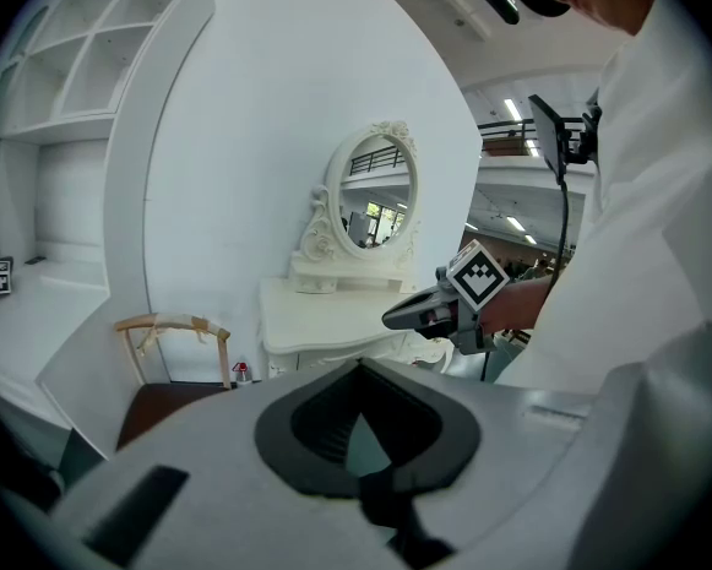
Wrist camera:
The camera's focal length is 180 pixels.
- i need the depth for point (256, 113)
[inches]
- 20.1 in
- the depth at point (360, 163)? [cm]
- 83.1 cm
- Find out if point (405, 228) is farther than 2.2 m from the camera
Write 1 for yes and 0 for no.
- 0
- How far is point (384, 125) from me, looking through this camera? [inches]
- 28.9 in
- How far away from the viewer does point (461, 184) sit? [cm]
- 124.1 cm
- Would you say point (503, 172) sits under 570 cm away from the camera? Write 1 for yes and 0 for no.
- 1
